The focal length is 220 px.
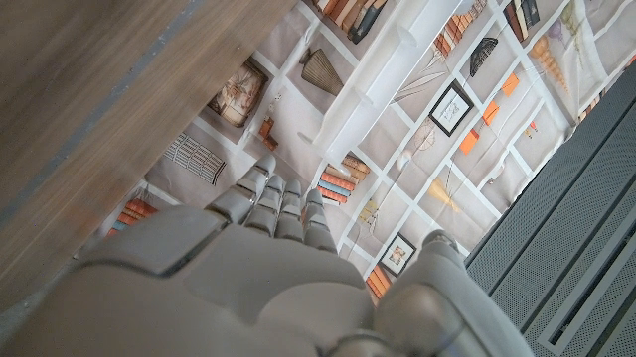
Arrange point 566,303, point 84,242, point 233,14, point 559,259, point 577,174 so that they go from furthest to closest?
1. point 577,174
2. point 559,259
3. point 566,303
4. point 84,242
5. point 233,14

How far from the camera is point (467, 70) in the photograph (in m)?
0.61

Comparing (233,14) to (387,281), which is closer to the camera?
(233,14)

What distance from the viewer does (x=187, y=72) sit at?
12.88 inches

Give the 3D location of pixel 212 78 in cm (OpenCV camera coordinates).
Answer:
(-20.6, -18.7, 41.4)

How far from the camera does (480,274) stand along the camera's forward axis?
1317 mm

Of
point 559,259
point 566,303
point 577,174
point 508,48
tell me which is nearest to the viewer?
point 508,48

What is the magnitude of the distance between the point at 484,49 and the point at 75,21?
805 millimetres

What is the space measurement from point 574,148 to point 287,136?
1.79 meters

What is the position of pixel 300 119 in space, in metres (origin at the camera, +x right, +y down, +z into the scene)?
(-0.053, -0.153, 0.545)

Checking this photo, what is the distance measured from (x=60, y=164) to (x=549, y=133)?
1.13 metres

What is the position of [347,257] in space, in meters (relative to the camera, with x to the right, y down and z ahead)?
(0.073, 0.193, 0.647)

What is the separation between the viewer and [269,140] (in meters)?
0.54

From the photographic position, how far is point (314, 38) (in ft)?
1.71

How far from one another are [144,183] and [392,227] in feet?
2.11

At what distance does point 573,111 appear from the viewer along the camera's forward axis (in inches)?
28.03

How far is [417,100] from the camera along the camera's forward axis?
600mm

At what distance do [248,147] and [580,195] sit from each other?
1.72 meters

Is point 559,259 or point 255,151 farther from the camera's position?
point 559,259

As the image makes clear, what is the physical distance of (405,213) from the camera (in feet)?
2.18

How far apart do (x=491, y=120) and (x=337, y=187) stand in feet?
1.65

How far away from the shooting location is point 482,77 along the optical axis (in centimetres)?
62.5
